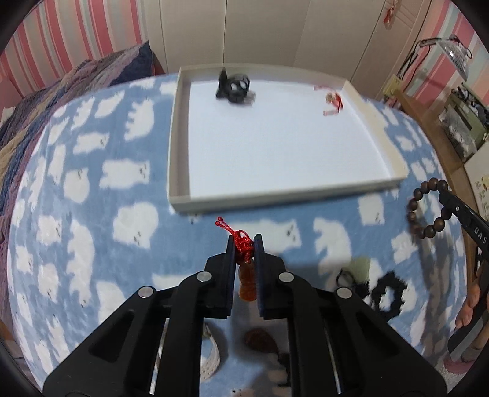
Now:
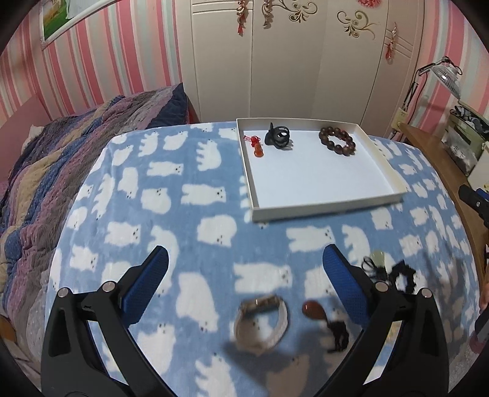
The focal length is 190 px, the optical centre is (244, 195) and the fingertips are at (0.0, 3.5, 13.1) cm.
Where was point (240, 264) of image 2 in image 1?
[160, 274]
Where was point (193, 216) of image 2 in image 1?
[110, 205]
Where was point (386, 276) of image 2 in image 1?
[367, 293]
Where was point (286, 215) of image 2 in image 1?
[227, 205]
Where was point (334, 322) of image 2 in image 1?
[286, 354]
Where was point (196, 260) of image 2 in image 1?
[111, 266]
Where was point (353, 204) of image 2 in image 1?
[329, 191]
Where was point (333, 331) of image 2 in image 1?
[284, 364]
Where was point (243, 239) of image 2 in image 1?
[165, 238]
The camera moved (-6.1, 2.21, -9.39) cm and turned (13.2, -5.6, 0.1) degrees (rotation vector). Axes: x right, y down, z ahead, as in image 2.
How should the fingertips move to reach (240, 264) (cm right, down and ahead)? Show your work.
Match in image 1: (160, 274)
Lens distortion: too large to triangulate
Depth ~ 23.9 cm
Right of the camera ~ -0.6 cm
Down from the camera ~ 9.1 cm
Offset = (right, down, depth) - fingertips = (-0.6, 9.1, 23.9) - (0.0, 3.5, 13.1) = (-0.6, 5.6, 10.8) cm
Is that point where the fingertips would close? no
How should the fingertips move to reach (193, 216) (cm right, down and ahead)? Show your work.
Match in image 1: (110, 205)
Lens distortion: too large to triangulate
Depth ~ 28.0 cm
Right of the camera ~ -7.8 cm
Down from the camera ~ 3.2 cm
Offset = (right, down, depth) - fingertips = (-7.8, 3.2, 28.0) - (0.0, 3.5, 13.1) = (-7.8, -0.3, 14.9) cm
Is that point where the fingertips would close? no
